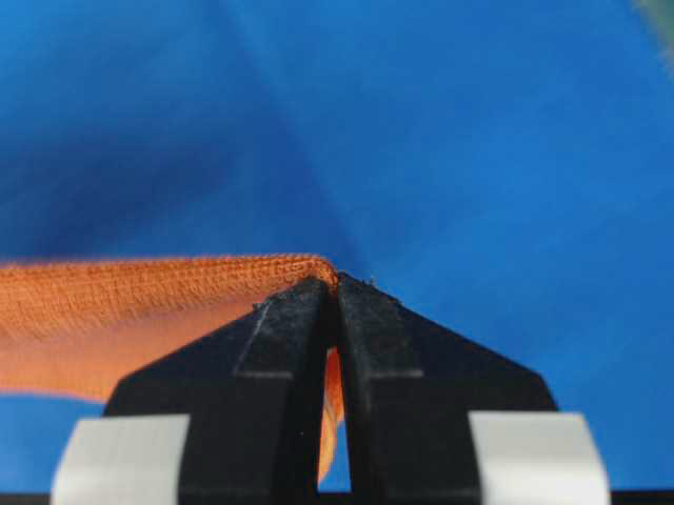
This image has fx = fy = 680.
Depth of the point at (515,17) minus depth of the point at (41,446) in centimeters?

5.1 cm

Report the point-to-point distance between the point at (336,210) and the point at (645,468). I need it in centimeters.

17.1 cm

The point at (574,284) from the point at (515,17), distance in centimeters?

13.5 cm

From the camera, how far is the point at (645,468) in centimeters?

28.3 cm

How far does the point at (336,210) lie from the point of view of this shot in centimeters?

31.3 cm

How far is the point at (423,49) from where the picture was taken in centimeters?

33.2 cm

In this picture, how far from the camera is the point at (228,223) in centimeters?

31.2 cm

For this image, determine the depth of the point at (574,284). I need it in centimeters.

30.2 cm

